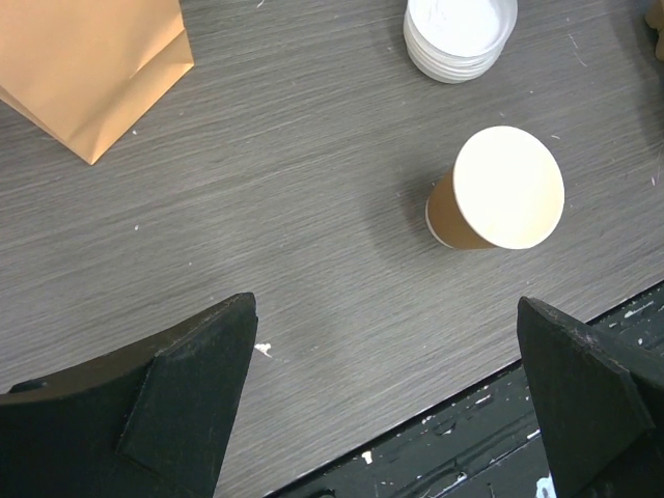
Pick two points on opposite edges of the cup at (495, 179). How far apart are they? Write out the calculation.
True size: about 8.7 cm
Edges: (494, 247), (496, 126)
Apparent size = sqrt((496 - 494)^2 + (247 - 126)^2) = 121 px
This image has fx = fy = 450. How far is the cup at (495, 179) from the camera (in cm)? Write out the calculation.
Distance = focal length * true size / apparent size = 450 * 8.7 / 121 = 32.4 cm
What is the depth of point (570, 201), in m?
0.438
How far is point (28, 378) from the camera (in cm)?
29.4
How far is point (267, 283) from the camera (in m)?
0.346
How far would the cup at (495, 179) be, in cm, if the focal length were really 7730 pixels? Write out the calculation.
Distance = focal length * true size / apparent size = 7730 * 8.7 / 121 = 555.8 cm
